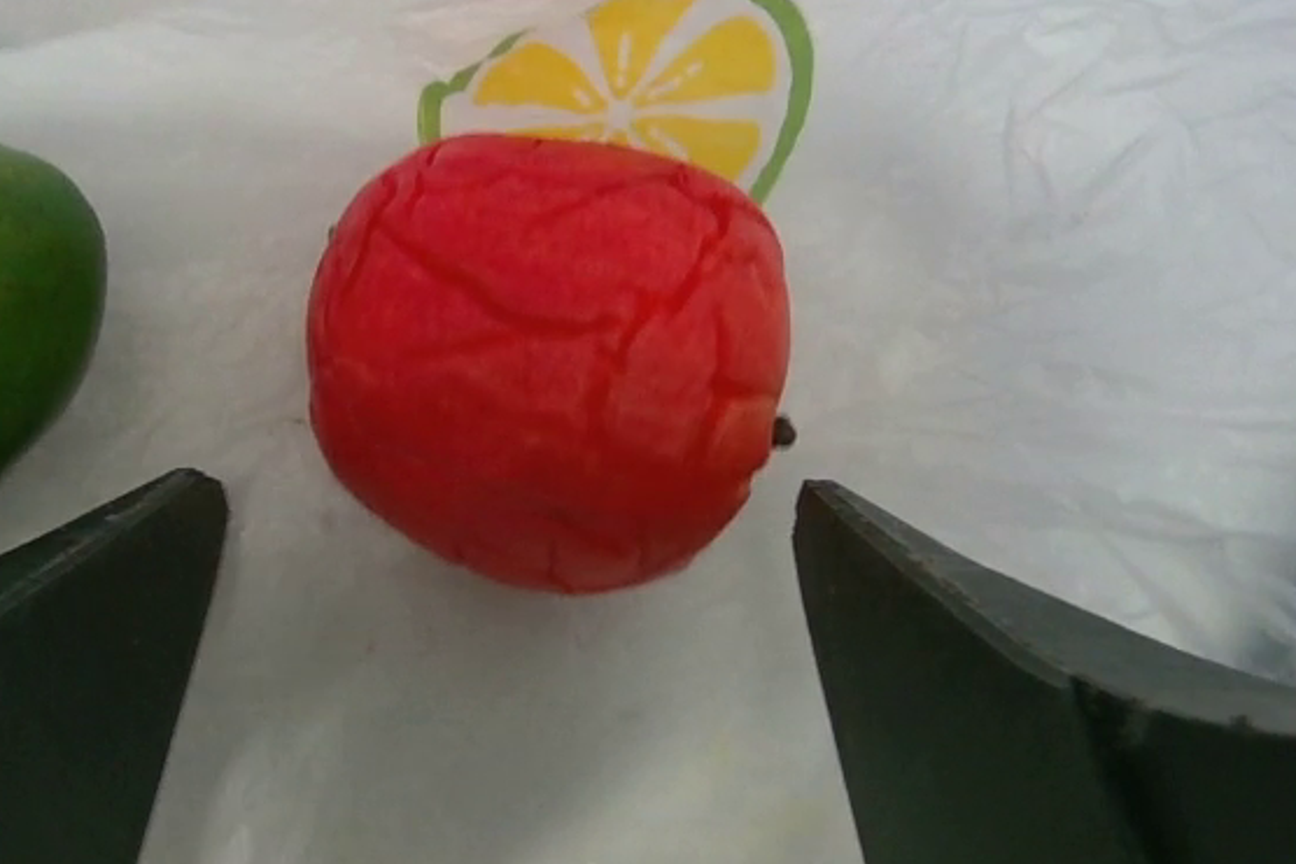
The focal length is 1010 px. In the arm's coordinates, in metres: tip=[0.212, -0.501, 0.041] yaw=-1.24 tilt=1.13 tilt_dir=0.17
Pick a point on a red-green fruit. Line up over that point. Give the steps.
Red-green fruit: pixel (553, 301)
Going straight down, the gripper lands at: (503, 497)
Offset right in the image: about -0.004 m
Offset up in the image: about 0.020 m
Image right, in the arm's axes = (cos(yaw), sin(yaw)) = (cos(-1.24), sin(-1.24)) = (0.325, -0.946)
Image up, in the arm's axes = (-sin(yaw), cos(yaw)) = (0.946, 0.325)
Move = offset right * image right + offset up * image up = -0.004 * (0.325, -0.946) + 0.020 * (0.946, 0.325) = (0.018, 0.010) m
New position = tip + move = (0.212, -0.501) + (0.018, 0.010) = (0.230, -0.491) m
Length of the move = sqrt(0.018^2 + 0.010^2) = 0.021 m
Lined up before moving (within 0.02 m)? 0.021 >= 0.02, so no
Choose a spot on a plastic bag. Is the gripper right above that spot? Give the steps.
Plastic bag: pixel (1150, 208)
Going straight down, the gripper lands at: (503, 497)
Offset right in the image: about 0.156 m
Offset up in the image: about 0.073 m
Image right, in the arm's axes = (cos(yaw), sin(yaw)) = (cos(-1.24), sin(-1.24)) = (0.325, -0.946)
Image up, in the arm's axes = (-sin(yaw), cos(yaw)) = (0.946, 0.325)
Move = offset right * image right + offset up * image up = 0.156 * (0.325, -0.946) + 0.073 * (0.946, 0.325) = (0.120, -0.124) m
New position = tip + move = (0.212, -0.501) + (0.120, -0.124) = (0.332, -0.625) m
Length of the move = sqrt(0.120^2 + (-0.124)^2) = 0.173 m
Lined up (within 0.02 m)? 0.173 >= 0.02, so no
